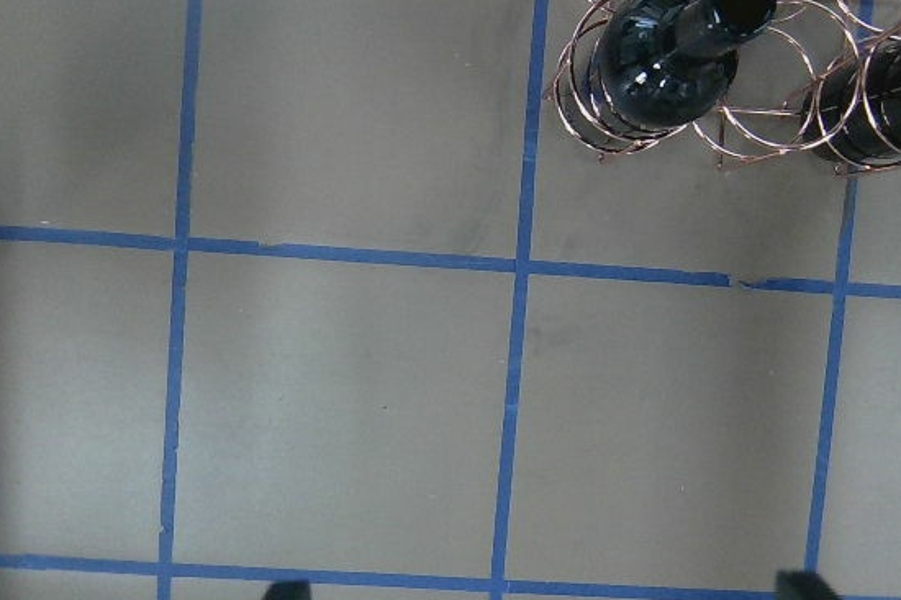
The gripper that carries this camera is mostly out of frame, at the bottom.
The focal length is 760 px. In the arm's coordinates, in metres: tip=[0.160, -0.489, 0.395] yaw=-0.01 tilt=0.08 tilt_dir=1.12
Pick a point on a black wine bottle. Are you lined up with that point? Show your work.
Black wine bottle: at (662, 66)
Going straight down, the gripper lands at: (481, 381)
Offset right in the image ≈ 0.084 m
Offset up in the image ≈ 0.172 m
Image right, in the arm's axes = (cos(yaw), sin(yaw)) = (cos(-0.01), sin(-0.01)) = (1.000, -0.010)
Image up, in the arm's axes = (-sin(yaw), cos(yaw)) = (0.010, 1.000)
Move = offset right · image right + offset up · image up = 0.084 · (1.000, -0.010) + 0.172 · (0.010, 1.000) = (0.086, 0.171) m
Target = tip + move = (0.160, -0.489) + (0.086, 0.171) = (0.246, -0.318) m
Distance to move = √(0.086² + 0.171²) = 0.191 m
Lined up (within 0.02 m)? 0.191 ≥ 0.02, so no
